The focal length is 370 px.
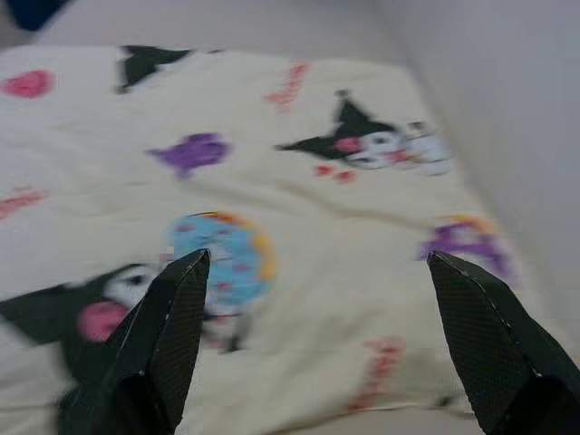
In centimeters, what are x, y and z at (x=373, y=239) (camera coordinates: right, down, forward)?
(11.0, 3.0, 48.7)

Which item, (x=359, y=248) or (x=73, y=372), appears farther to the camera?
(x=359, y=248)

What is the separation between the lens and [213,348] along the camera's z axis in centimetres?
39.0

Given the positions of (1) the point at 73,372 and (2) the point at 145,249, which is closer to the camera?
(1) the point at 73,372

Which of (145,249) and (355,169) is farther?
(355,169)

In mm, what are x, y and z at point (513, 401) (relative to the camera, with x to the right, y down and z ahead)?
(43, 36, 71)

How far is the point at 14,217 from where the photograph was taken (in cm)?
43.4

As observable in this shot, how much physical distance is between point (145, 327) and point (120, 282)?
1.198ft

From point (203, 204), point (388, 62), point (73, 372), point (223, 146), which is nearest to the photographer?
point (73, 372)

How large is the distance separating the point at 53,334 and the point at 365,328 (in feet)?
1.039

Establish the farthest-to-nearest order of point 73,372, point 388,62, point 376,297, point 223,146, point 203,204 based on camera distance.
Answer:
1. point 388,62
2. point 223,146
3. point 203,204
4. point 376,297
5. point 73,372

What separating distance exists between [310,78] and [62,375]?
602mm

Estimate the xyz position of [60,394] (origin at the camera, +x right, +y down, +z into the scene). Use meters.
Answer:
(-0.214, 0.164, 0.342)

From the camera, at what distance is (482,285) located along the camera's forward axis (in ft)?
0.281

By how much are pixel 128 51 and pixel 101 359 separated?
2.405 feet

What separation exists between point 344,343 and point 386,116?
0.425 meters

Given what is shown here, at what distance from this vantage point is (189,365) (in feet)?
0.296

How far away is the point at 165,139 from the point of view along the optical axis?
56.2 cm

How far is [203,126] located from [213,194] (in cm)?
14.6

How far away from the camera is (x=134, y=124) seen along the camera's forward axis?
0.571 metres

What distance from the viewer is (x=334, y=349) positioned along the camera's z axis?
1.309 feet

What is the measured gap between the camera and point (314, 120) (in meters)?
0.634

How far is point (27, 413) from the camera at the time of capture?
33.2 centimetres
